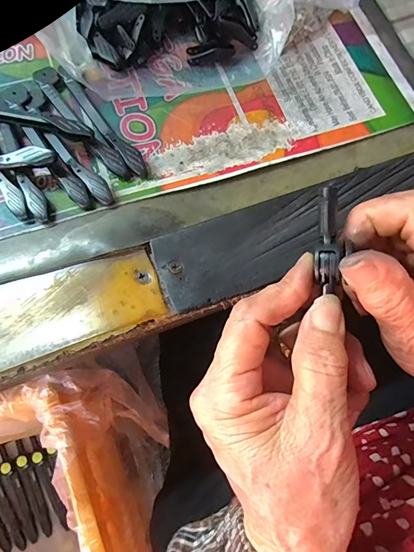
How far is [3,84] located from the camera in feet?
0.855

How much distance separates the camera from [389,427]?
0.296 meters

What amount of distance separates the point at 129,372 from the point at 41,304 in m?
0.323

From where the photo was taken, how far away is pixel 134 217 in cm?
23.1

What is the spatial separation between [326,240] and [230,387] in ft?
0.245

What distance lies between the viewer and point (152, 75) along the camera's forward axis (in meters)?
0.273

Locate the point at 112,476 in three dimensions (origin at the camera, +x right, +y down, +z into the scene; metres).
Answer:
(-0.112, 0.239, 0.439)

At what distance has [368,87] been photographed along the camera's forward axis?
0.908ft

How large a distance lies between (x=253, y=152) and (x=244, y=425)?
7.09 inches

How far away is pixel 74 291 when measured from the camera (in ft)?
0.702

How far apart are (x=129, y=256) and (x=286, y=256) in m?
0.095

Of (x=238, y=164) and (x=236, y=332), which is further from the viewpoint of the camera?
(x=238, y=164)

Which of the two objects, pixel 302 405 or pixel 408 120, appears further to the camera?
pixel 408 120

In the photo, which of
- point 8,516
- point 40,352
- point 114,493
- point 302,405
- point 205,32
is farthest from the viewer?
point 8,516

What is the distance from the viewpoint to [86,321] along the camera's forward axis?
0.679 feet

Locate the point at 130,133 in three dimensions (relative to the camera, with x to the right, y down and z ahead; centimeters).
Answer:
(-5.3, -9.8, 25.5)

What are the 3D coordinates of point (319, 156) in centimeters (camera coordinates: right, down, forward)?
(7.8, -8.3, 25.6)

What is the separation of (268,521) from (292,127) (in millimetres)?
236

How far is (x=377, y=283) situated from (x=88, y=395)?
11.28 inches

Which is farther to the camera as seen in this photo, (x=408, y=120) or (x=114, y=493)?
(x=114, y=493)

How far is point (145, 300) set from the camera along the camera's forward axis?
21.9 centimetres

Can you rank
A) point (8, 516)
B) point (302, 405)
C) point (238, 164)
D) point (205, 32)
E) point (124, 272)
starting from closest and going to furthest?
1. point (302, 405)
2. point (124, 272)
3. point (238, 164)
4. point (205, 32)
5. point (8, 516)

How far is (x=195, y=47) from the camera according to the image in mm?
280
